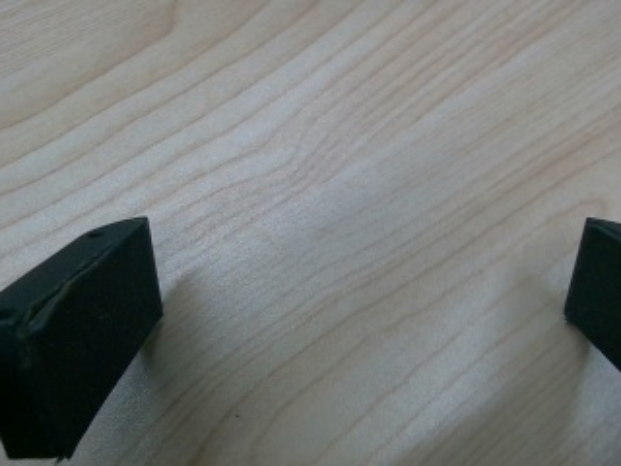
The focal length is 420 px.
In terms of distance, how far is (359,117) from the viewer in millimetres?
117

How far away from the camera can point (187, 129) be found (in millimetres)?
118

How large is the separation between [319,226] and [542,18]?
0.102 m

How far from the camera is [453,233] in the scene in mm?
102

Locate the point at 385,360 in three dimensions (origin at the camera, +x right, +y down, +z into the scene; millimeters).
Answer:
(16, 28, 91)

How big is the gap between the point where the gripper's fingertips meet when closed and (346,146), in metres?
0.026

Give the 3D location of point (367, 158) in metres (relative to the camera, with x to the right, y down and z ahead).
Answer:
(0.015, -0.020, 0.112)

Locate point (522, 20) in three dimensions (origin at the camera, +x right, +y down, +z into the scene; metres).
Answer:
(0.068, -0.068, 0.131)

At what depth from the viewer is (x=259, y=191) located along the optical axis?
10.9 centimetres

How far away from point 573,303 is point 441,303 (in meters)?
0.029

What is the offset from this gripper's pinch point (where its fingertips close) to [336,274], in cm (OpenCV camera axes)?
(-0.8, 0.8, -1.2)

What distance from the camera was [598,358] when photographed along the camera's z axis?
0.294ft

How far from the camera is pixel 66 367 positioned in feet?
0.200

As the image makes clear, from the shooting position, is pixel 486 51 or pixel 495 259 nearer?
pixel 495 259

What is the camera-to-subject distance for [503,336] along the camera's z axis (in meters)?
0.092

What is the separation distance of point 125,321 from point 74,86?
86mm

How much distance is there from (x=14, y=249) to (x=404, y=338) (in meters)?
0.096

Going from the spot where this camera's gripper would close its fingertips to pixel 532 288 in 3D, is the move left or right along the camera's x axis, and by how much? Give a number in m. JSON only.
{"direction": "right", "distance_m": 0.037}

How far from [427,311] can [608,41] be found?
0.107 meters

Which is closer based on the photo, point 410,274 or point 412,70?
point 410,274

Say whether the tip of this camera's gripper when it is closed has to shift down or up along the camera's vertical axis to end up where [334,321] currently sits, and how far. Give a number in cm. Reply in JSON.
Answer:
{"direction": "down", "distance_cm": 1.8}

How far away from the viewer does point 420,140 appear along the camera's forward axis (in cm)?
11.3

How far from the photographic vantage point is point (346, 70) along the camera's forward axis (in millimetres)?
125

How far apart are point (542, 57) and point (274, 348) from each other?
0.379 feet
